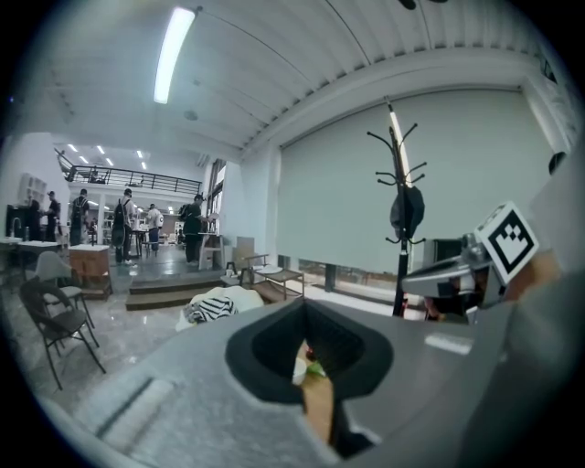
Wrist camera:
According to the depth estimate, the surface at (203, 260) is 2.37 m from the camera.
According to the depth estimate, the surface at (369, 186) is 1.20 m from the camera.
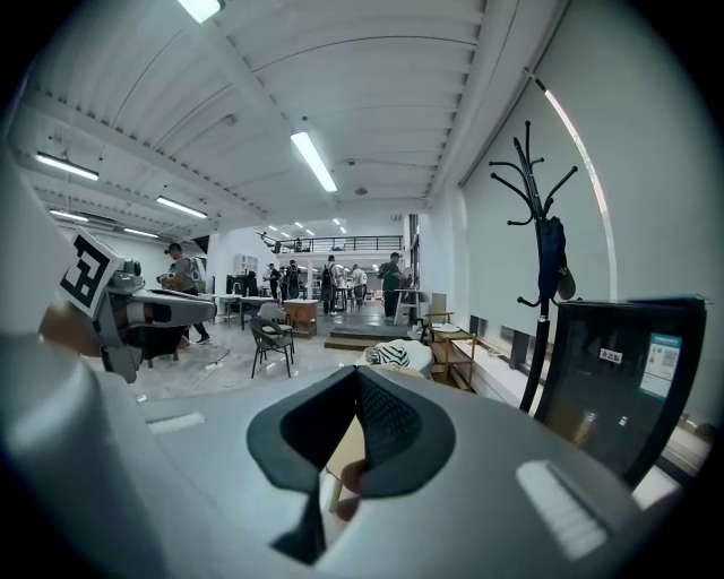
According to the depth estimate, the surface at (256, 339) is 1.71 m from the camera.
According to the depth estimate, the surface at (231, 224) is 3.81 m from the camera.
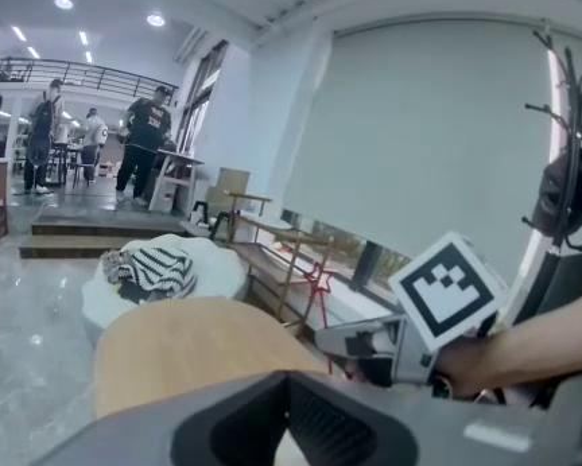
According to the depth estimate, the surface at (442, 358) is 0.12 m from the camera.
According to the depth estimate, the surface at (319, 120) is 1.63 m from the camera.
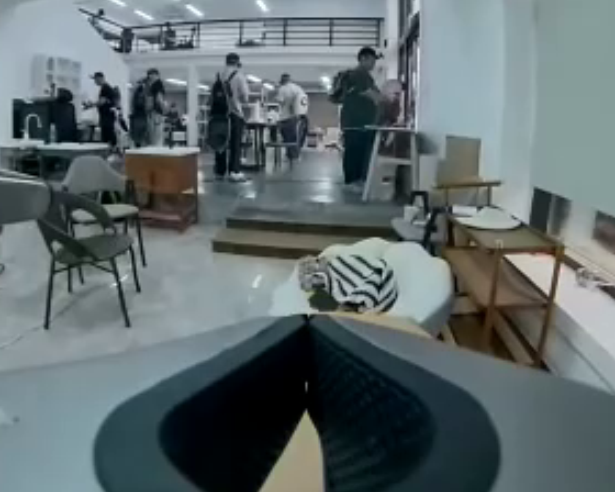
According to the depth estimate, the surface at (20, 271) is 1.97 m from the camera.
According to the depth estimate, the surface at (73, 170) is 2.02 m from the camera.
